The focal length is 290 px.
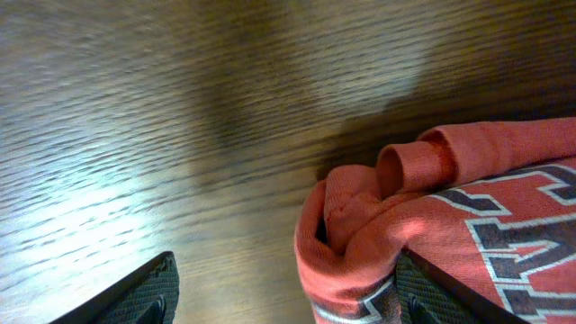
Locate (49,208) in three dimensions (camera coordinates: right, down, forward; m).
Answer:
(-0.081, 0.016, 0.098)

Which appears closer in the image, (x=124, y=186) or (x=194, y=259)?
(x=124, y=186)

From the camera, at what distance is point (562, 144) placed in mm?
90

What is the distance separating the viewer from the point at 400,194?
0.293 feet

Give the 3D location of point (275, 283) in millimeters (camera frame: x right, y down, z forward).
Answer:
(-7, 61, 147)

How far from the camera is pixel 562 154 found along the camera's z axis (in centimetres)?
9.1

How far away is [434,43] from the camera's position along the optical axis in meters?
0.085

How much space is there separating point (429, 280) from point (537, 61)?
0.080m

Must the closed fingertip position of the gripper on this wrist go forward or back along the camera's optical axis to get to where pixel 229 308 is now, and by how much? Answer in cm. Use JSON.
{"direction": "forward", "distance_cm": 5.9}

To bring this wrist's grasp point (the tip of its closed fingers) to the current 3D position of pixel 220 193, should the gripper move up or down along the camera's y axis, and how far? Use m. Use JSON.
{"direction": "up", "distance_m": 0.022}

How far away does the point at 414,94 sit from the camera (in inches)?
3.68

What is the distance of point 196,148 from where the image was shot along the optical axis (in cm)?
9.3

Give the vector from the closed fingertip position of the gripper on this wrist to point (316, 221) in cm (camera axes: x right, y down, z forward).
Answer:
(1.0, -1.4, 0.2)

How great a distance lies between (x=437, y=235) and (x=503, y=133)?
1.54 inches

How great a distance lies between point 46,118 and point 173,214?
0.049 metres

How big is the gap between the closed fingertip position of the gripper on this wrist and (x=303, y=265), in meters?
0.007

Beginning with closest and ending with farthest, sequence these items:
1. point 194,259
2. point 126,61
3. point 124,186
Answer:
point 126,61
point 124,186
point 194,259

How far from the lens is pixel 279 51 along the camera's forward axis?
0.259ft

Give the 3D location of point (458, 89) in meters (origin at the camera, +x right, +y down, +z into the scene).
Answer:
(0.056, -0.024, 0.095)

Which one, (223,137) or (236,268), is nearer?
(223,137)

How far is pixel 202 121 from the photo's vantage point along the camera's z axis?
88 mm

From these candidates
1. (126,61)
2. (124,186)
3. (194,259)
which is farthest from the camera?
(194,259)

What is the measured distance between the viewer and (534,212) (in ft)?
0.270

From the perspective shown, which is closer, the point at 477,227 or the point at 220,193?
the point at 477,227

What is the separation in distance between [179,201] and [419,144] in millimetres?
83

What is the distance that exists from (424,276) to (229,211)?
0.227ft

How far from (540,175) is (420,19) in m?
0.059
